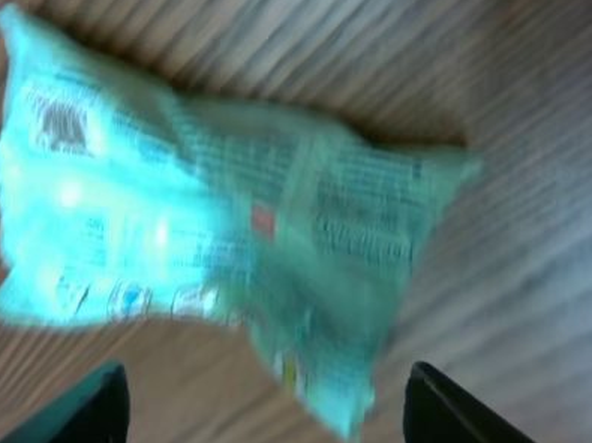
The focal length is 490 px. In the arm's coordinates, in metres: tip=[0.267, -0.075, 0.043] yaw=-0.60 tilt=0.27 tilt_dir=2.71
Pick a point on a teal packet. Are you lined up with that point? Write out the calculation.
Teal packet: pixel (209, 228)
Where the gripper would land: (304, 274)
Offset right in the picture ≈ -0.022 m
Offset up in the picture ≈ 0.015 m
Picture right, in the arm's axes = (cos(yaw), sin(yaw)) = (cos(-0.60), sin(-0.60)) = (0.825, -0.565)
Picture up, in the arm's axes = (-sin(yaw), cos(yaw)) = (0.565, 0.825)
Move = offset right × picture right + offset up × picture up = -0.022 × (0.825, -0.565) + 0.015 × (0.565, 0.825) = (-0.010, 0.025) m
New position = tip + move = (0.267, -0.075) + (-0.010, 0.025) = (0.257, -0.050) m
Length of the move = √((-0.010)² + 0.025²) = 0.027 m
Lined up (within 0.02 m)? 0.027 ≥ 0.02, so no
